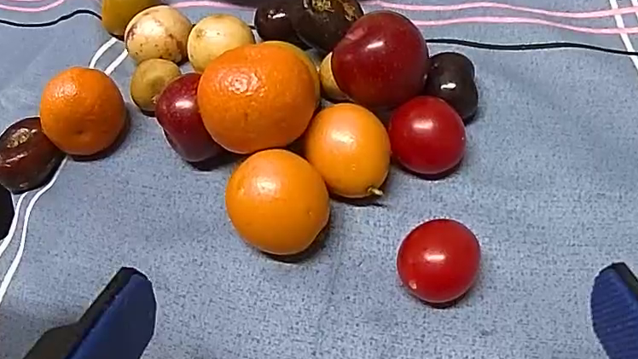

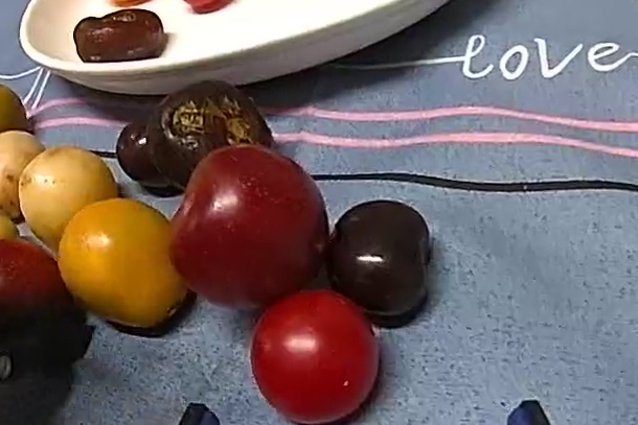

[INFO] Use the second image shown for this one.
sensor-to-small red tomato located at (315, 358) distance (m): 0.147
